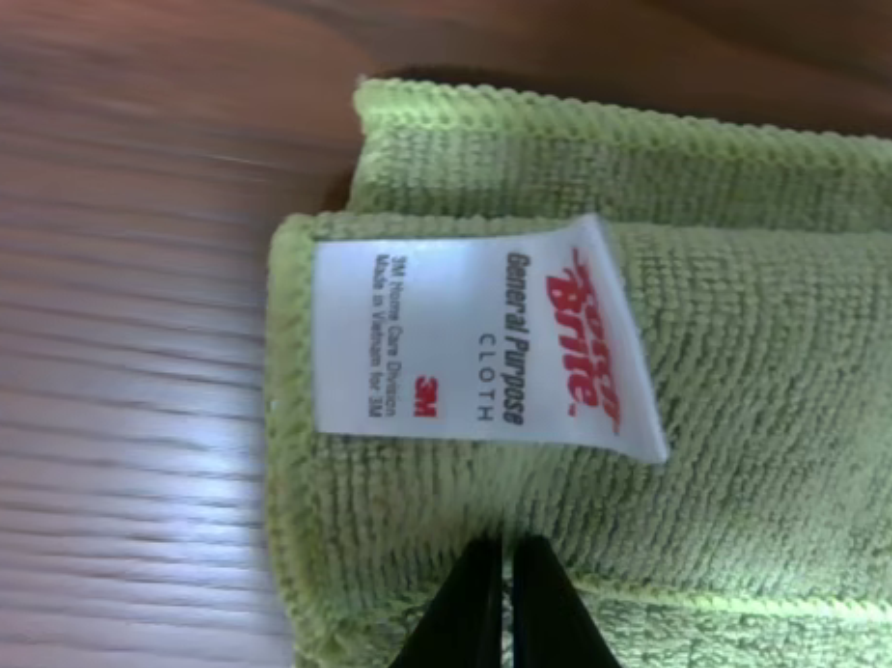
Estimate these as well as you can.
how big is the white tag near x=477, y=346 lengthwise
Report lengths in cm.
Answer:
I make the white tag near x=477, y=346 about 4.2 cm.
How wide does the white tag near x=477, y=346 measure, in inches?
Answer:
1.0 in wide.
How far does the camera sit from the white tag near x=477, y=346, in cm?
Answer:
It's roughly 8.1 cm from the lens.
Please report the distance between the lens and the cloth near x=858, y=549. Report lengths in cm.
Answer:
The camera is 9.5 cm from the cloth near x=858, y=549.
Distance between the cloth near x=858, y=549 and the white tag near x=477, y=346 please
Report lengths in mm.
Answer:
67 mm
